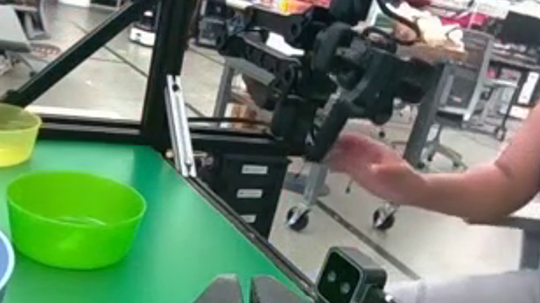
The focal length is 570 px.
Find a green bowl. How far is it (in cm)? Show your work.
Pixel: (51, 237)
Opposite edges: (9, 220), (141, 220)
Apparent span = 141 - 9 = 132 px
Real span ~ 10.4 cm
Depth = focal length * real span / apparent span = 570 * 10.4 / 132 = 44.9 cm
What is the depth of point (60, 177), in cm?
53.1
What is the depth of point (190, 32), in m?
0.811
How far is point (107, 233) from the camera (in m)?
0.446
